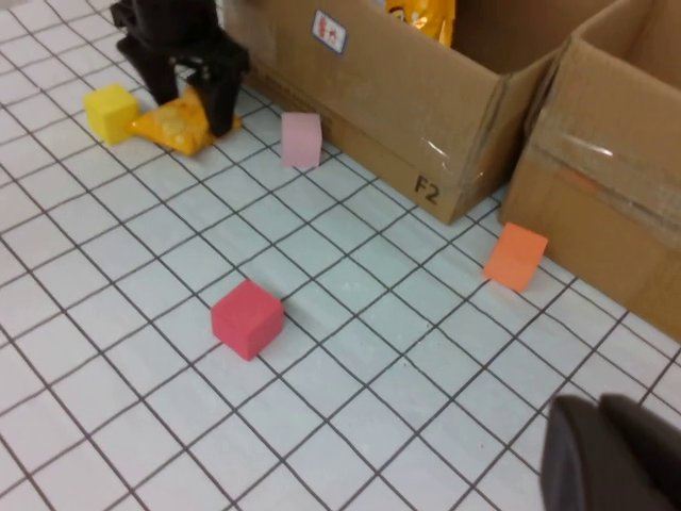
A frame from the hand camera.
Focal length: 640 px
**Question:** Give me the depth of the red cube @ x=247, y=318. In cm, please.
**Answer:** about 44.2 centimetres

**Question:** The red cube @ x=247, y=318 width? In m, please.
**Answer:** about 0.049 metres

